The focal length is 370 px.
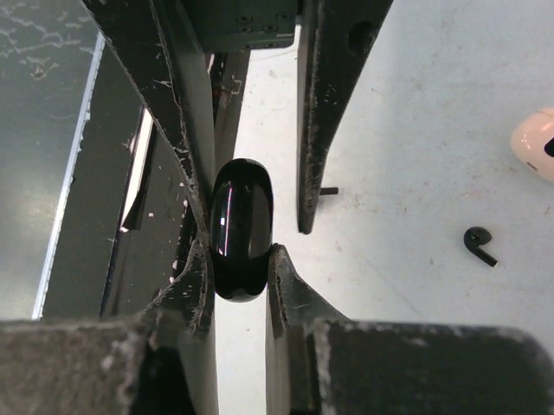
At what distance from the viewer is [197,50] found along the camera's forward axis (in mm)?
126

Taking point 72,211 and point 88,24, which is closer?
point 72,211

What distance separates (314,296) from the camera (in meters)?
0.094

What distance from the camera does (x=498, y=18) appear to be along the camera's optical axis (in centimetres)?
32.0

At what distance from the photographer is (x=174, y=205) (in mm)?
322

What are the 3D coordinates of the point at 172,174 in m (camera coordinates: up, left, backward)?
(0.030, 0.094, -0.329)

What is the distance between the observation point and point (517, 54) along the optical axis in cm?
31.2

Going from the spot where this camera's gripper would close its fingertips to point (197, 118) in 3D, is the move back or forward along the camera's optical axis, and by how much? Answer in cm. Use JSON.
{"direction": "back", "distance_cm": 2.4}

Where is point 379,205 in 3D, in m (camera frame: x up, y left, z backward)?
(0.002, -0.080, -0.303)

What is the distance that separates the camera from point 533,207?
289 millimetres

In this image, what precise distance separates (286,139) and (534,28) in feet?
0.708

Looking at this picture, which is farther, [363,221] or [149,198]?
[149,198]

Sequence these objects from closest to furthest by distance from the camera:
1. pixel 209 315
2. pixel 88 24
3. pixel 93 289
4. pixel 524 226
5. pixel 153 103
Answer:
pixel 209 315
pixel 153 103
pixel 524 226
pixel 93 289
pixel 88 24

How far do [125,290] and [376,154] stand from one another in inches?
9.50

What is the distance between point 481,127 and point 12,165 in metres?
0.428

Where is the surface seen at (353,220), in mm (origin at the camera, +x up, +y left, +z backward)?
(-11, -60, -303)

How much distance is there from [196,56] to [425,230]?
23.1 cm

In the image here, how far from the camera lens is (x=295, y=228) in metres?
0.307

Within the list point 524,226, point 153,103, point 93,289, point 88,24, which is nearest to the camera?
point 153,103

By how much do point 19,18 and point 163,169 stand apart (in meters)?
0.257

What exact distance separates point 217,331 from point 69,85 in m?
0.365

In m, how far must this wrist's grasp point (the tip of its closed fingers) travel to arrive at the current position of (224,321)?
0.172

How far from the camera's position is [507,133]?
0.988ft

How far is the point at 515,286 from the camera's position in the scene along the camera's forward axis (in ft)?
0.919

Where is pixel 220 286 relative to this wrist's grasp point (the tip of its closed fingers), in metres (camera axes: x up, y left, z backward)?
(-0.003, 0.002, 0.050)

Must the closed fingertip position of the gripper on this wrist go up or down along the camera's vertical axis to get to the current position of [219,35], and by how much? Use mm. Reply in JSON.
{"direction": "up", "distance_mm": 85}

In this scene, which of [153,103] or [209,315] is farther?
[153,103]
